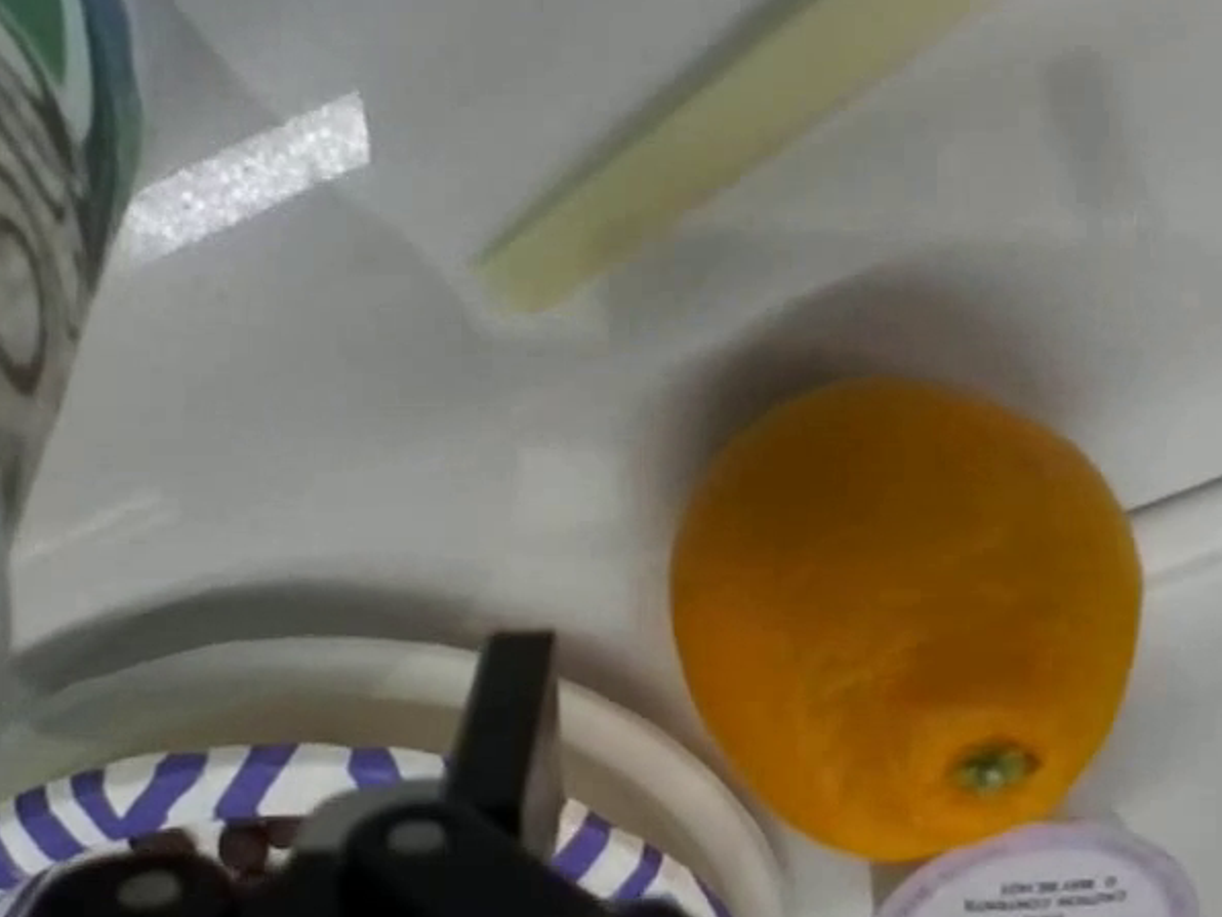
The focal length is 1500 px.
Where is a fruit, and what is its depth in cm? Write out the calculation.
Location: (907, 556)
Edges: (675, 545), (1121, 694)
Apparent size = sqrt((1121 - 675)^2 + (694 - 545)^2) = 470 px
Real size: about 5.9 cm
Distance from the camera = focal length * real size / apparent size = 1500 * 5.9 / 470 = 18.8 cm
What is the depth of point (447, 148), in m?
0.196
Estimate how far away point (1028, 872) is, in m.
0.209
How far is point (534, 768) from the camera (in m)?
0.130
